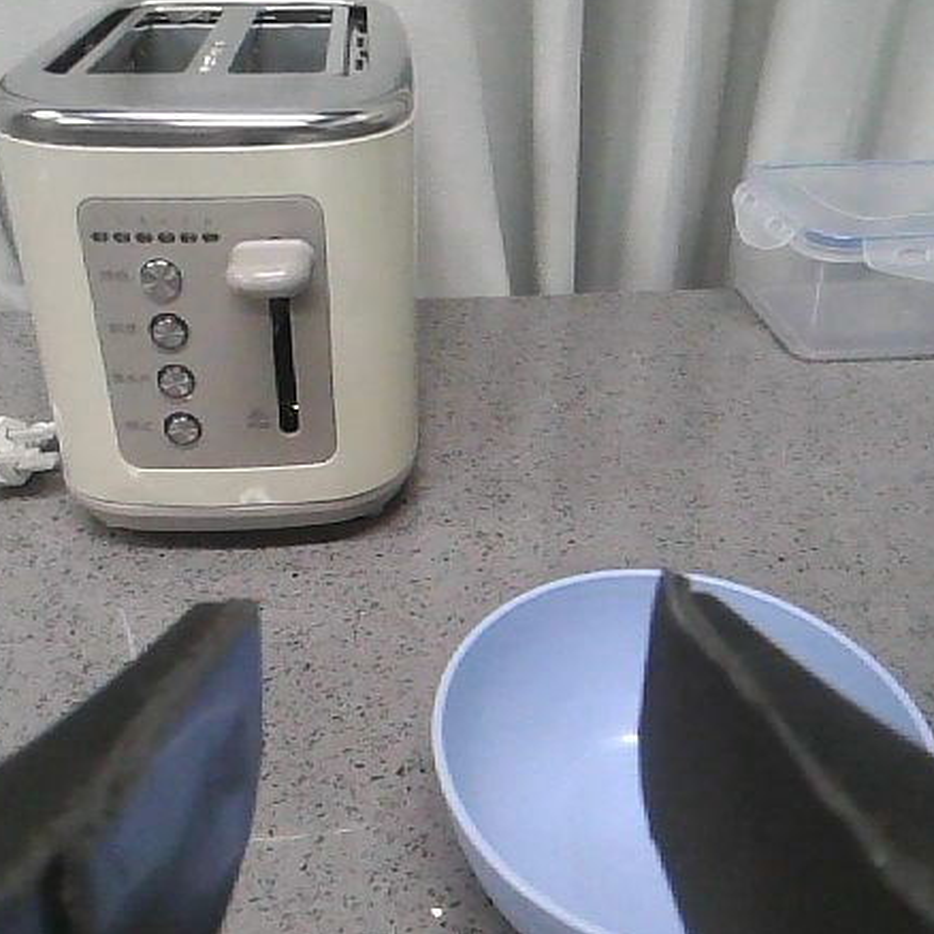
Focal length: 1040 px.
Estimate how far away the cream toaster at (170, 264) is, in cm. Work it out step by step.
Physical size ~ 14.1 cm
Edge pixels: (25, 267), (415, 260)
Apparent size = sqrt((415 - 25)**2 + (267 - 260)**2) = 390 px
Depth = focal length * physical size / apparent size = 1040 * 14.1 / 390 = 37.6 cm
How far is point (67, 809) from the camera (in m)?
0.073
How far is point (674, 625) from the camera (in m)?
0.105
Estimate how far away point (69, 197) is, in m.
0.355
